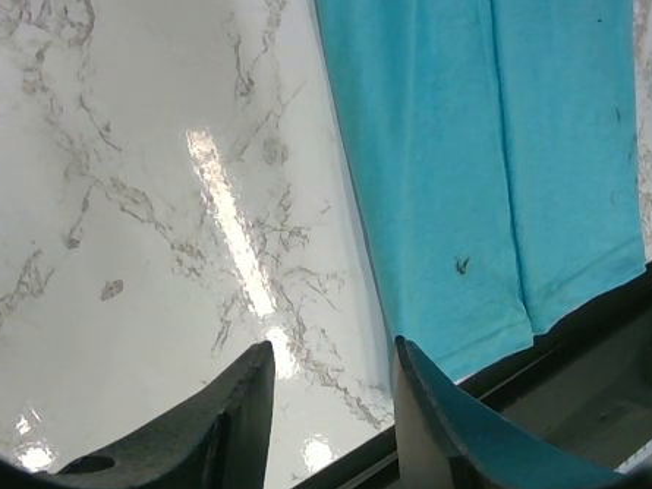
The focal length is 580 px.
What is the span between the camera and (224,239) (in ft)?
0.854

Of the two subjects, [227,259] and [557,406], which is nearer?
[227,259]

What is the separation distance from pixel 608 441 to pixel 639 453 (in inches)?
1.89

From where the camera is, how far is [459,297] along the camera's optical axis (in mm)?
324

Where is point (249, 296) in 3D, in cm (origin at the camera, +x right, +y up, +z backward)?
(-3.6, -2.5, -27.0)

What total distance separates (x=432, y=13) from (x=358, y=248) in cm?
12.0

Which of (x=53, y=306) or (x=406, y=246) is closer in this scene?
(x=53, y=306)

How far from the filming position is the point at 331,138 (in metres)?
0.277

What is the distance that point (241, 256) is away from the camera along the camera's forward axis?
0.869ft

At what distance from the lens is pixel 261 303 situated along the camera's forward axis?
0.273 m

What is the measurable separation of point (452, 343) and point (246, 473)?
239 millimetres

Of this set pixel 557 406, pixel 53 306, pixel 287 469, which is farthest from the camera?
pixel 557 406

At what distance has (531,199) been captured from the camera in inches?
13.31

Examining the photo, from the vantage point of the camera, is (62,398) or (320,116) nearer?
(62,398)

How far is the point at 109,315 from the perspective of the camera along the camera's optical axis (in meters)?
0.241

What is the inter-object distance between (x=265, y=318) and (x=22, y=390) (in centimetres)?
10.7

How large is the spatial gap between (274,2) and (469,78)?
0.109 metres

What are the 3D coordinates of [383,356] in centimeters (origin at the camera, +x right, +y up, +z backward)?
(3.1, -6.2, -31.2)

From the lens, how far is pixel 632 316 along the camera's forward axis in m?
0.413

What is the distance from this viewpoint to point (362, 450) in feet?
1.042

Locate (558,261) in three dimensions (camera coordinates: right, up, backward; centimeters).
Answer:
(14.6, -1.1, -35.7)

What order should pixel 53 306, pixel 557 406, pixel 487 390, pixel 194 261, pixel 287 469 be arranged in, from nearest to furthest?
pixel 53 306
pixel 194 261
pixel 287 469
pixel 487 390
pixel 557 406

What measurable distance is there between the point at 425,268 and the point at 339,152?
8.0 centimetres
